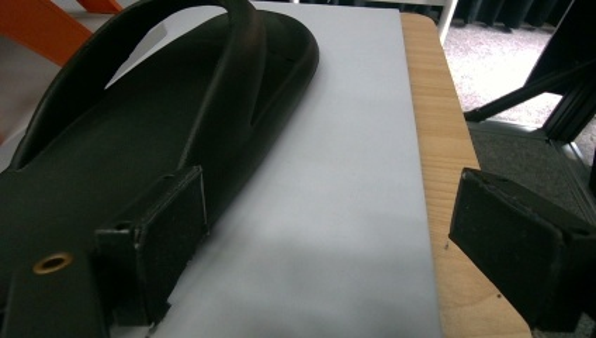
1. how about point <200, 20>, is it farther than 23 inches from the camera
no
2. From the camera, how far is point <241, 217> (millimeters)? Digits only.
146
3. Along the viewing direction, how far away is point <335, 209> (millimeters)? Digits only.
151
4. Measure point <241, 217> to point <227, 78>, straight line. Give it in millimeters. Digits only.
66
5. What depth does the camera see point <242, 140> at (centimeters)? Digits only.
14.5
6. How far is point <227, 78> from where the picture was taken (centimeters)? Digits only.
14.1
